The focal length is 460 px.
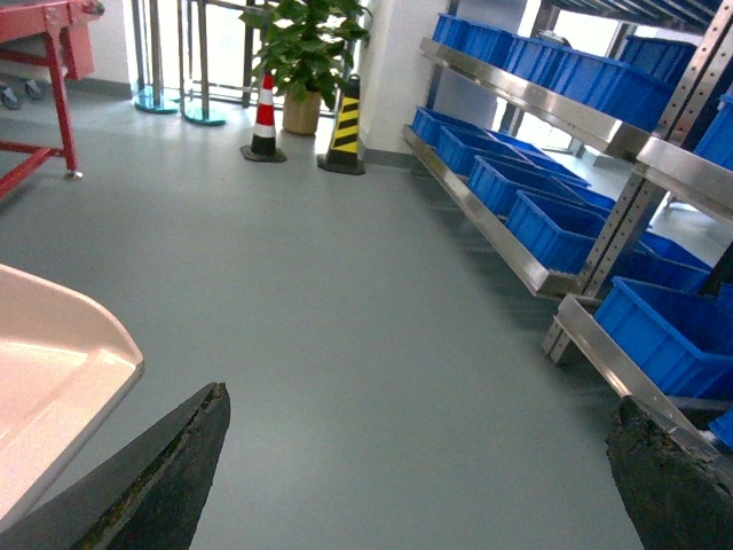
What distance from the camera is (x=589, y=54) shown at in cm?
157.5

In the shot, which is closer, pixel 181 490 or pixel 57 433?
pixel 181 490

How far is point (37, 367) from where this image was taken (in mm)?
221

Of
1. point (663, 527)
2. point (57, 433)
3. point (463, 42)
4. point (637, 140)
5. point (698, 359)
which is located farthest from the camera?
point (463, 42)

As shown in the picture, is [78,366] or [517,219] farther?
[517,219]

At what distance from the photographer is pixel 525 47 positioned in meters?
1.98

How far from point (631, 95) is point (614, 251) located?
51.2 centimetres

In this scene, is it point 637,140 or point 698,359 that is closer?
point 698,359

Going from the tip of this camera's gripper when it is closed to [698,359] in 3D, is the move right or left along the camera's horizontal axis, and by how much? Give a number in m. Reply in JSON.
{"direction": "right", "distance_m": 0.833}

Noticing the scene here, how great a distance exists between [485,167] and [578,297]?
0.91 m

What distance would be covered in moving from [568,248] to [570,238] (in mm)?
41

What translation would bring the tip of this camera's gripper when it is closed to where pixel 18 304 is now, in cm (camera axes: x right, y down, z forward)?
(-18.4, -1.3, 12.3)

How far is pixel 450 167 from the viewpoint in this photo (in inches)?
101.75

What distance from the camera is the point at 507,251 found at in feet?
6.40

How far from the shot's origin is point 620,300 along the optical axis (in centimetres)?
142.8

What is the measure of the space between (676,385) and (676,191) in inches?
20.73

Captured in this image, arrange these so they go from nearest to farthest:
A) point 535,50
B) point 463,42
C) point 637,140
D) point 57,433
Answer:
point 57,433 < point 637,140 < point 535,50 < point 463,42

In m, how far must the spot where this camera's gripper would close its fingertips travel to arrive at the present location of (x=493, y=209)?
2.13

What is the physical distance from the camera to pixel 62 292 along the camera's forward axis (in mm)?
224

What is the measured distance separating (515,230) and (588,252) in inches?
12.08

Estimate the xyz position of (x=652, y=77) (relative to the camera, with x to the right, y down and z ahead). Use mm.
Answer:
(886, -663, 1461)

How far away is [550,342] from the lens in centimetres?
189.2

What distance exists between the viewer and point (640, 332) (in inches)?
52.95

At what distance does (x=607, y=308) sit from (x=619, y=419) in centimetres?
154.0

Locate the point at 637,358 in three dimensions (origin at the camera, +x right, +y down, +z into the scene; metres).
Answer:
(0.773, 0.218, 1.347)

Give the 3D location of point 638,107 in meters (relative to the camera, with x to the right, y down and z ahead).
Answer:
(0.872, -0.587, 1.512)

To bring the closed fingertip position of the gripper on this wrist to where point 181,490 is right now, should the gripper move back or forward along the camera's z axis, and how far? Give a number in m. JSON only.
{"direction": "back", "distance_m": 0.020}
